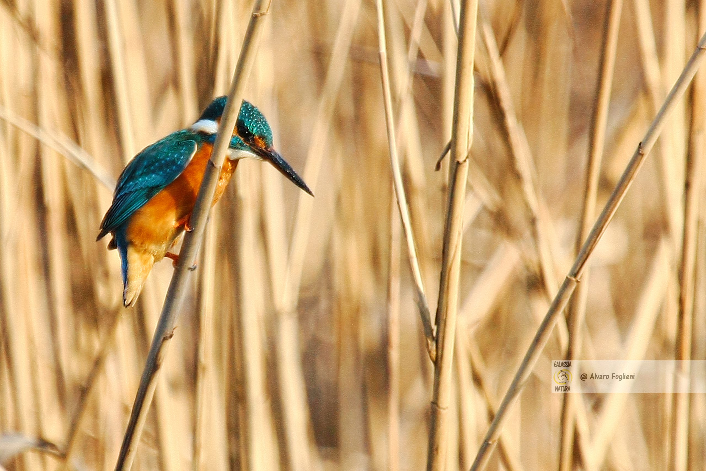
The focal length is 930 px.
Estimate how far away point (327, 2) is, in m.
0.772
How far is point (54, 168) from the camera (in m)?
0.674
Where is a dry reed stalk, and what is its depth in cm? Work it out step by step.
Location: (521, 162)
Endpoints: (483, 19), (563, 335)
Apparent size = sqrt((563 - 483)**2 + (335 - 19)**2) = 326 px
True size ~ 21.0 cm
Depth = focal length * true size / apparent size = 930 * 21.0 / 326 = 59.9 cm
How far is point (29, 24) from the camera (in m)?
0.651
